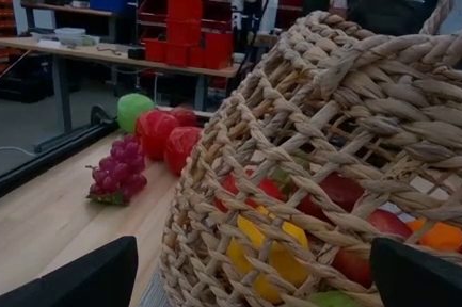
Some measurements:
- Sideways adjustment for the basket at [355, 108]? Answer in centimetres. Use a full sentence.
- The TCP must translate sideways to align with the basket at [355, 108], by 4.3 cm to the right.
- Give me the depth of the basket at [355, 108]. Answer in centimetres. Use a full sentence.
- Looking through the camera, the basket at [355, 108] is about 14.5 cm away.
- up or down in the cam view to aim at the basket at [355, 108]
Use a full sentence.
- Pointing the TCP at the basket at [355, 108] means moving it in the image up.
